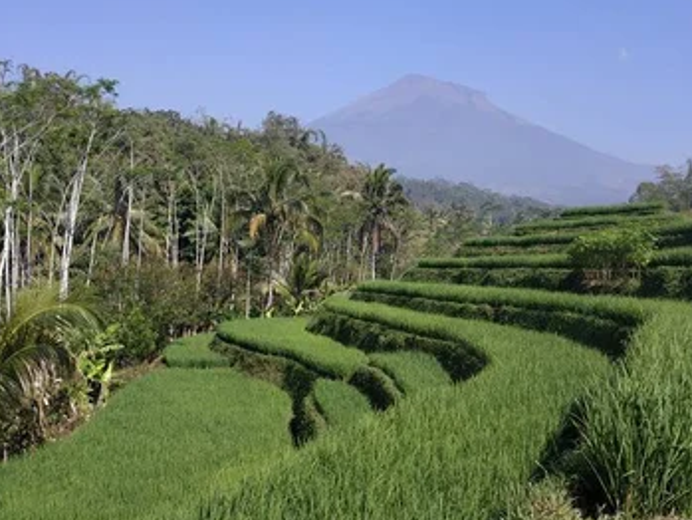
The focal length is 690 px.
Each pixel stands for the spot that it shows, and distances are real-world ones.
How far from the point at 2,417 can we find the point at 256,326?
9277 mm

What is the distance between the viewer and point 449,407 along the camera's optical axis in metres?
6.14

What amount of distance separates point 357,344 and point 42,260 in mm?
15561

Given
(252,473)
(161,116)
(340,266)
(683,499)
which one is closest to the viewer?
(683,499)

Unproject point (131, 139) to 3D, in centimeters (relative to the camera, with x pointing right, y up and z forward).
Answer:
(-680, 381, 2234)

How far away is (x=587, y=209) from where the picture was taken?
27.2 m

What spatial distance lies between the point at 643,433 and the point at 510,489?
2.73 ft

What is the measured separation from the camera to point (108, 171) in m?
25.0

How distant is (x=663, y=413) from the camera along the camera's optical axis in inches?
147

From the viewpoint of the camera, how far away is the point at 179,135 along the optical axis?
41.6m

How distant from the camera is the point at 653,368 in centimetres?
459

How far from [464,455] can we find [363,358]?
960 cm

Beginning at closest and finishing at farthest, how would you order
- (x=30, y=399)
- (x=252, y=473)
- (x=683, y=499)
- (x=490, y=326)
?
(x=683, y=499) < (x=252, y=473) < (x=30, y=399) < (x=490, y=326)

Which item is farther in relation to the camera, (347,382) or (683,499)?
(347,382)

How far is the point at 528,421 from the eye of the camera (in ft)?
17.9

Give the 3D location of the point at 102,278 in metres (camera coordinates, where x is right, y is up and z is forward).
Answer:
(-7.53, -0.60, 21.68)

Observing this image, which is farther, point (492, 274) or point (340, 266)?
point (340, 266)

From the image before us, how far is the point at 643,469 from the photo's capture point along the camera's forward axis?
3.65 metres

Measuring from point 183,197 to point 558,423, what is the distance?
31229 millimetres

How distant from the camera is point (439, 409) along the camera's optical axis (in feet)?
20.1

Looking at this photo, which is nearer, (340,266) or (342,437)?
(342,437)

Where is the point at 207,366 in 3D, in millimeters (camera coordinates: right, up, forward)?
(-3455, -2669, 17328)

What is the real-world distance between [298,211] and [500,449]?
68.9 feet
